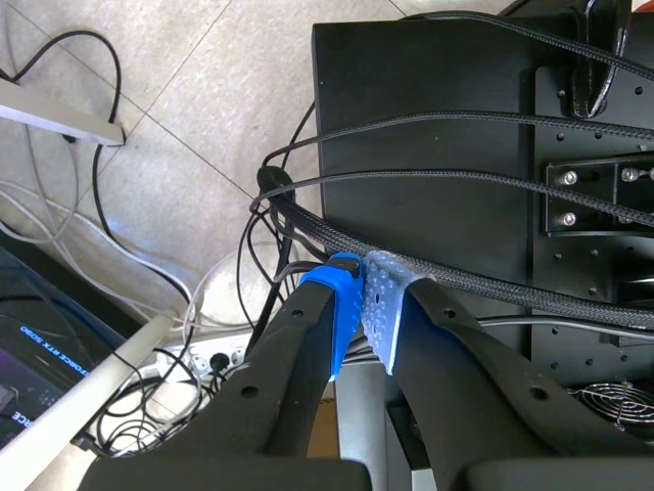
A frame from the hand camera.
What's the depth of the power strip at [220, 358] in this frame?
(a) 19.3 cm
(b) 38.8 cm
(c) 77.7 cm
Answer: (c)
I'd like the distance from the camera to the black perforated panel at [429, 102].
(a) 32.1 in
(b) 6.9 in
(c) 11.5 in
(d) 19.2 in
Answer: (c)
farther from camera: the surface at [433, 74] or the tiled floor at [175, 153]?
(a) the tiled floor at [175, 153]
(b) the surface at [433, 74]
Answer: (a)
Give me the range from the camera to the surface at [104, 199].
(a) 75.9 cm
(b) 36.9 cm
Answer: (a)
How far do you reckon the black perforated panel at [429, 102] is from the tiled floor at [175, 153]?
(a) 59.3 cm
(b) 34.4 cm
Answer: (a)
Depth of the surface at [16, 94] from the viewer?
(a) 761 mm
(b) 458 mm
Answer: (b)
